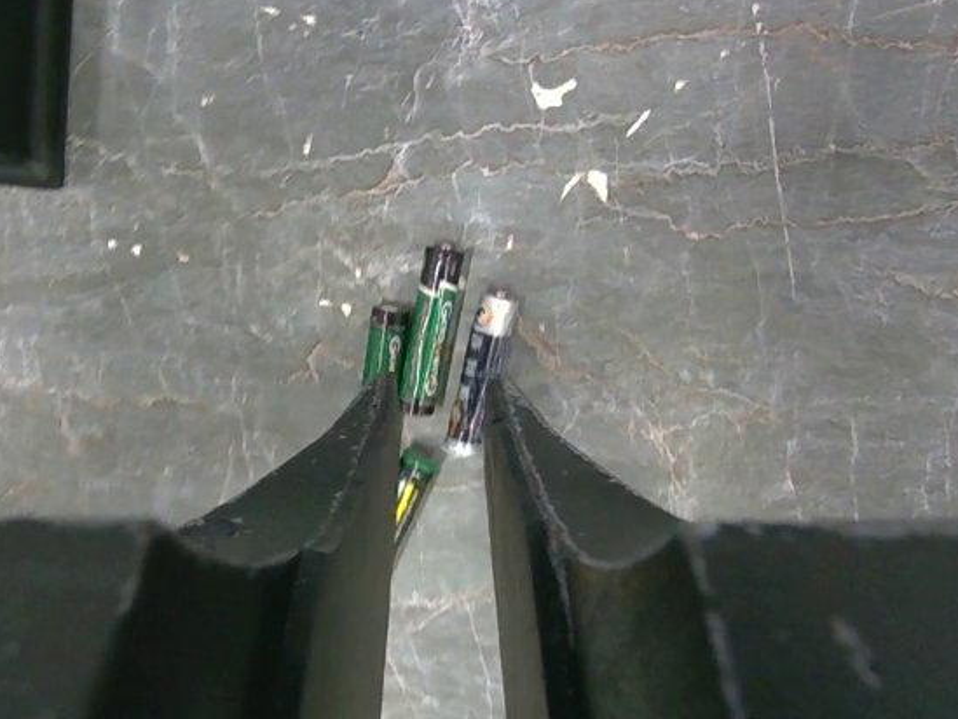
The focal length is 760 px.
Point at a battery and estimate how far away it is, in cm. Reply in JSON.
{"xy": [492, 327], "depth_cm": 19.1}
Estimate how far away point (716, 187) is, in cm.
18.4
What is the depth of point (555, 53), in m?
0.186
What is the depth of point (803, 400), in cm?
18.6
